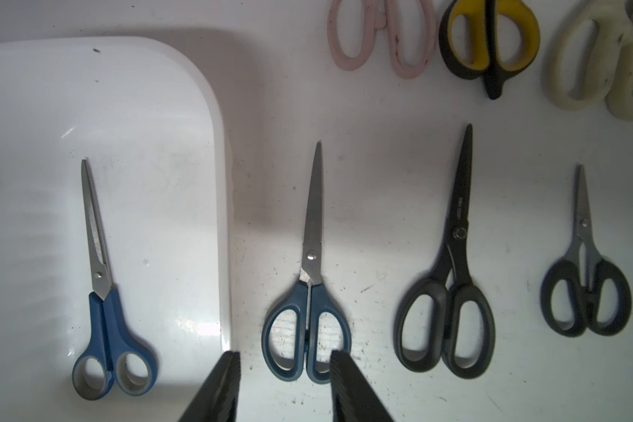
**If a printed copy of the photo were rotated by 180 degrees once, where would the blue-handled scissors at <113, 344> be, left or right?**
Right.

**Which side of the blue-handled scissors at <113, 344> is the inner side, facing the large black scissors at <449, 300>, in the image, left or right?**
Right.

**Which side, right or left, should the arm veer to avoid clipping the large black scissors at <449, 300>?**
Left.

